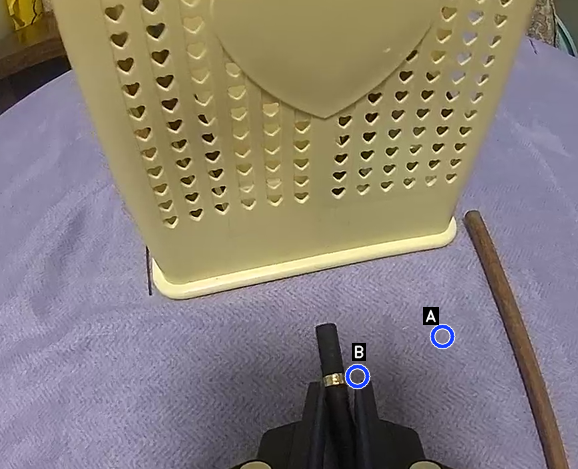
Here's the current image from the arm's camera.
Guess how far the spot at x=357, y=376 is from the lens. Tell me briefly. Its depth is about 130mm.
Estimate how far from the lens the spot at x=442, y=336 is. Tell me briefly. Roughly 139mm.
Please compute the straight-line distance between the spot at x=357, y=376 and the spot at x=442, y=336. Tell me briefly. 36mm
